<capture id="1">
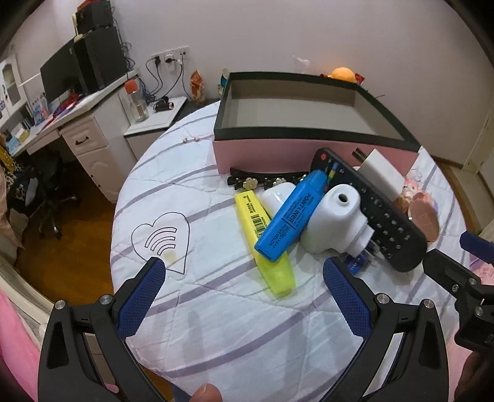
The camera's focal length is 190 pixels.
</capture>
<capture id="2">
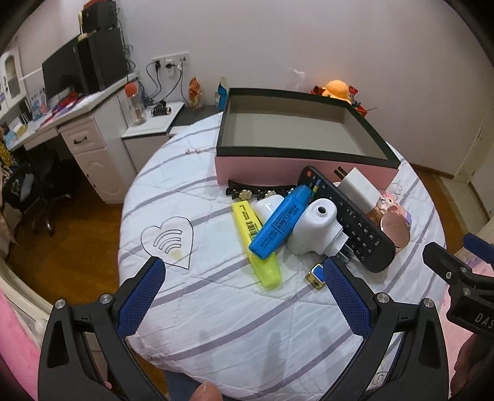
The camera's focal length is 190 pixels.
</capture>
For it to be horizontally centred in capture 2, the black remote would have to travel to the left.
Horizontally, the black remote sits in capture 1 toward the right.
